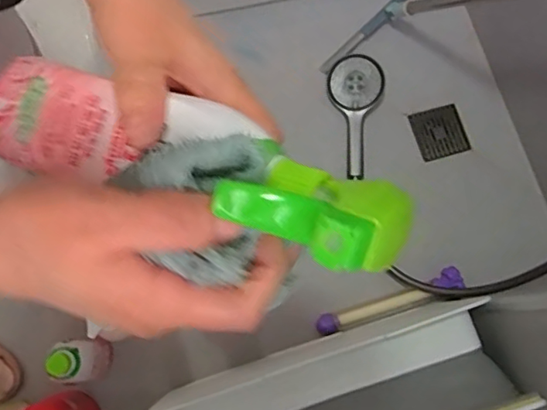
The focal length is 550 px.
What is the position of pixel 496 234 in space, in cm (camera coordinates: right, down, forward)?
(43.1, 5.6, 106.2)

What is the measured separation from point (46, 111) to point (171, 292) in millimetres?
128

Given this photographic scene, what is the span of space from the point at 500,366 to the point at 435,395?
0.314 ft

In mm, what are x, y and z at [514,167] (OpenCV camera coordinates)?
(466, -72, 1060)

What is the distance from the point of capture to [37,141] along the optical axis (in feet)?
0.887

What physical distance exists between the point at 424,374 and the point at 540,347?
156 mm

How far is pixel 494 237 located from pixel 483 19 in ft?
1.367

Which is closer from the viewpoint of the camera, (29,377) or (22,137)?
(22,137)

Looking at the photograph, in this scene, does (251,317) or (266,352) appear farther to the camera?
(266,352)

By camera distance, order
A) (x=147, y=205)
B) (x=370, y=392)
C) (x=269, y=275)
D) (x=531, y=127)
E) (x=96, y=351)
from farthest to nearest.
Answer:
(x=531, y=127) → (x=96, y=351) → (x=370, y=392) → (x=269, y=275) → (x=147, y=205)

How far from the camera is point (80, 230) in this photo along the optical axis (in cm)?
19.0

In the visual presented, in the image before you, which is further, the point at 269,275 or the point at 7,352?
the point at 7,352

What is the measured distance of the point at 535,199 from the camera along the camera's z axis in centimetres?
104.3

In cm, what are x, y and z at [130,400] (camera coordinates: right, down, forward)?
(-24.1, 32.8, 91.3)

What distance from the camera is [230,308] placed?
0.209 meters

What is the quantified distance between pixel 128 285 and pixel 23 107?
0.446 feet

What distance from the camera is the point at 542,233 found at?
3.370 ft

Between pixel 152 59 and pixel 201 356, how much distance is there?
30.69 inches

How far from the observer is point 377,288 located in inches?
38.92

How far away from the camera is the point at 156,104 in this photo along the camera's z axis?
9.23 inches

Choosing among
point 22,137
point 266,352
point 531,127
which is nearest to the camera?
point 22,137

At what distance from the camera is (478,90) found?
3.554 ft

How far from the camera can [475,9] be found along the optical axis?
3.480ft
